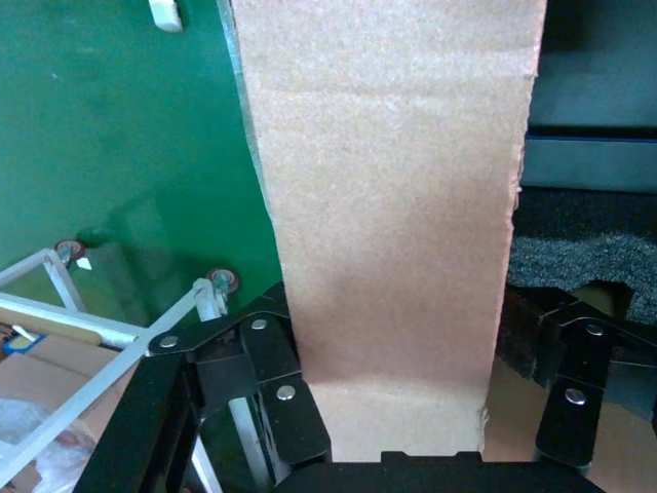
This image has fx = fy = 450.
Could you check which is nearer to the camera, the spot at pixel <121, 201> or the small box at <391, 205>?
the small box at <391, 205>
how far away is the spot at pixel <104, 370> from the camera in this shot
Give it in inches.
47.1 inches
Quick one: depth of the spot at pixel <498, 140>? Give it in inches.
3.6 inches
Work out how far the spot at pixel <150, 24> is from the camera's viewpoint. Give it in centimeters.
131.4 centimeters
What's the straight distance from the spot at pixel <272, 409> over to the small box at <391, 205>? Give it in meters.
0.051 meters
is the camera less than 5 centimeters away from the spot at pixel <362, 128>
no
